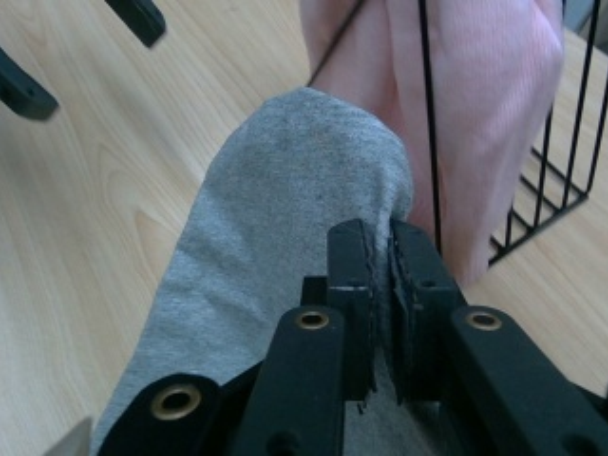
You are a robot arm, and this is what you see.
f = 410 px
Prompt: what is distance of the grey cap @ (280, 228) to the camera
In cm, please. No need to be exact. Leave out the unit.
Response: 14

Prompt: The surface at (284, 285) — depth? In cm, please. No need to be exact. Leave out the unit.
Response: 15

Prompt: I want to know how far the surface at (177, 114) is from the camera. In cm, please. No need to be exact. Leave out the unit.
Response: 35

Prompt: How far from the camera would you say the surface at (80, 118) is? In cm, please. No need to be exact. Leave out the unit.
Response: 34

